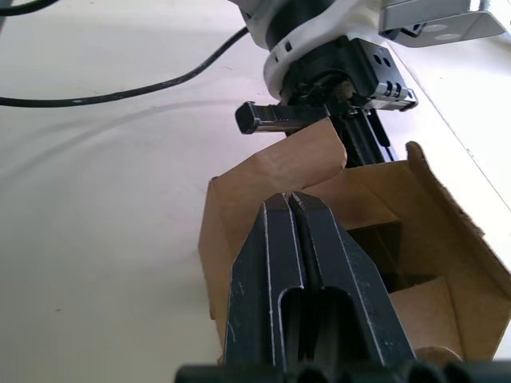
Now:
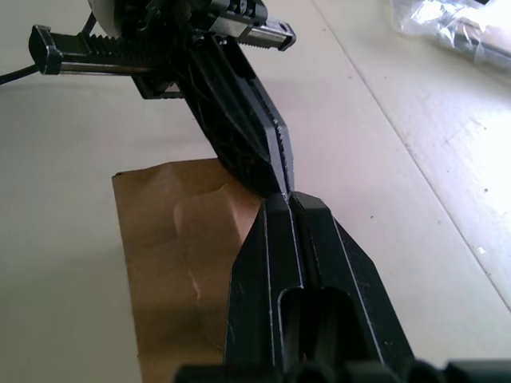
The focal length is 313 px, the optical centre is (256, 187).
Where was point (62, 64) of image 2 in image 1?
moved
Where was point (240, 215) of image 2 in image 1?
hidden
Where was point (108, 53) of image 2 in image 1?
moved
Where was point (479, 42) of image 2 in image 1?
out of view
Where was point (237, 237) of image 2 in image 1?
hidden
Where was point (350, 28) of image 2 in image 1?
hidden
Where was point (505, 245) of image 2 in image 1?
out of view
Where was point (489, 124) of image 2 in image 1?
out of view
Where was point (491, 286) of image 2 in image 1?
out of view
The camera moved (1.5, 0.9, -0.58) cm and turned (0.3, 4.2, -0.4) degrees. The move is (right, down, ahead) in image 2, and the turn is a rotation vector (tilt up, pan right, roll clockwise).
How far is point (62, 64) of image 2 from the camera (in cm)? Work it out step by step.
Match in image 1: it moved, so can't triangulate
Depth by eye ~ 10.4 cm
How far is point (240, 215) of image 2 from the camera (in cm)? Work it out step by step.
Match in image 1: hidden, so can't triangulate
Depth by eye ~ 11.8 cm
